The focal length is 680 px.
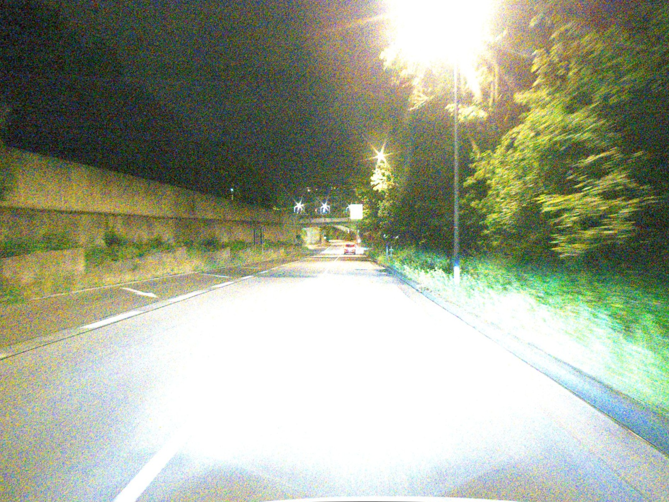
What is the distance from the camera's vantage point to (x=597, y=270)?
1178cm

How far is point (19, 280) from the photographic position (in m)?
19.9

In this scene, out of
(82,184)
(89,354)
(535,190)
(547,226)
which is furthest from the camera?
(82,184)

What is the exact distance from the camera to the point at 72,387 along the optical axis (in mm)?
7419

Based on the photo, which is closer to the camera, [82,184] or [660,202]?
[660,202]

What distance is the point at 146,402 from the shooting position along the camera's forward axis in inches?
264

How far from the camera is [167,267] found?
33.5 meters

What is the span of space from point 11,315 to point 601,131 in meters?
12.5

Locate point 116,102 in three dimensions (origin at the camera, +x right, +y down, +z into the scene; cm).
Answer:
(-1790, -1158, 5618)

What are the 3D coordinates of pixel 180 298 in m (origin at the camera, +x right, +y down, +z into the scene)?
(-4.23, 1.26, 18.87)

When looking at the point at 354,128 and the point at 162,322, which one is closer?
the point at 162,322

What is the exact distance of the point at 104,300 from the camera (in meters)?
18.3

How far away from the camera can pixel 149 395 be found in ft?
23.0

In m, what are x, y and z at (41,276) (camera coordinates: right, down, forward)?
(-8.69, 0.73, 20.47)

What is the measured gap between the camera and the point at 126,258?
30.3 meters

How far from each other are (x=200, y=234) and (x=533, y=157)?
3933cm

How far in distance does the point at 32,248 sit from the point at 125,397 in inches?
628

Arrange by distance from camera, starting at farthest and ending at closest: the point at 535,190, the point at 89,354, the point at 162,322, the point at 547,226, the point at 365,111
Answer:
the point at 365,111 > the point at 547,226 > the point at 535,190 > the point at 162,322 > the point at 89,354

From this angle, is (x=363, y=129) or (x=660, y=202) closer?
(x=660, y=202)

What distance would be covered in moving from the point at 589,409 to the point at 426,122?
24.6 m

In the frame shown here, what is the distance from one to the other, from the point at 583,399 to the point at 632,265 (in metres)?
5.94

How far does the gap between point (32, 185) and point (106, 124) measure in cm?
3272

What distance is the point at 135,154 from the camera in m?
71.4
